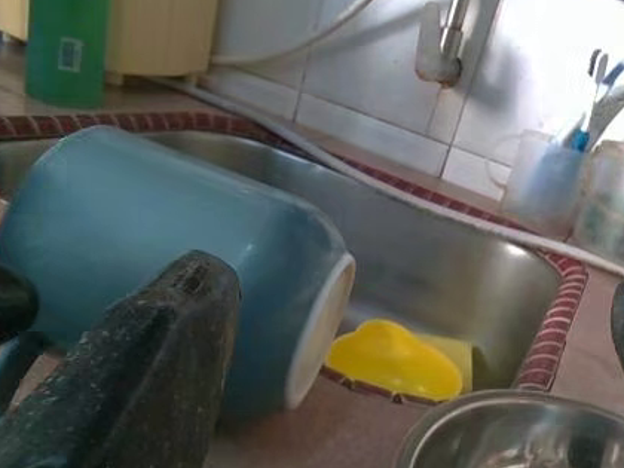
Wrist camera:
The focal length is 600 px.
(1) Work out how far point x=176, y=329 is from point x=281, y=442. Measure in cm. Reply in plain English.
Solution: The actual distance between point x=176, y=329 and point x=281, y=442 is close to 14.5 cm.
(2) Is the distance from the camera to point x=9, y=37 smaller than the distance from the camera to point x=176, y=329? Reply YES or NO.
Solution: NO.
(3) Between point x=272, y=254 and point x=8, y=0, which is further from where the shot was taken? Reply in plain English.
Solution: Comparing how far point x=8, y=0 and point x=272, y=254 are from the camera, the farther is point x=8, y=0.
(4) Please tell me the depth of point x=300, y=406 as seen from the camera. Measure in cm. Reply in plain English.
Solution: From the viewpoint of this photo, point x=300, y=406 is 22.5 cm away.
